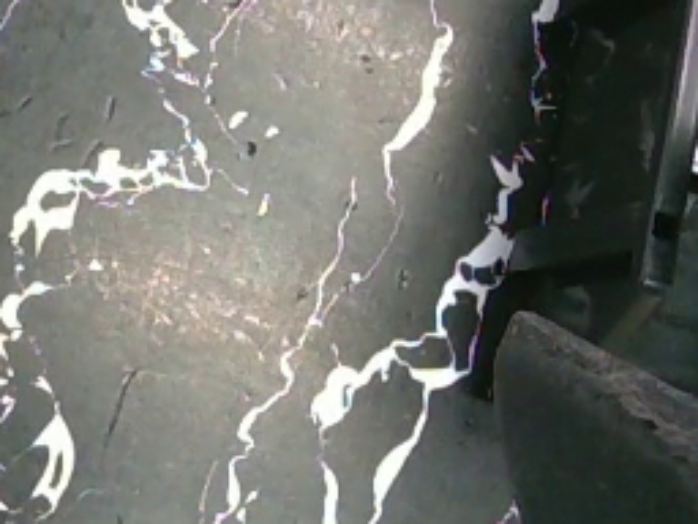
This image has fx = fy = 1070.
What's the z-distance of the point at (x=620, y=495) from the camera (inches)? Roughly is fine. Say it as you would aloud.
Four inches.
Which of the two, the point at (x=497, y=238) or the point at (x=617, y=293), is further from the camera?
The point at (x=497, y=238).
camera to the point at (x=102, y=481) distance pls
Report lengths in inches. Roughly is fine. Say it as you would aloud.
Twelve inches.
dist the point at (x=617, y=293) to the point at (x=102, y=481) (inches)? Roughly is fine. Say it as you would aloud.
Six inches.
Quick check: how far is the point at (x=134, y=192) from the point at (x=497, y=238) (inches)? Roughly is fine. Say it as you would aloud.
Five inches.
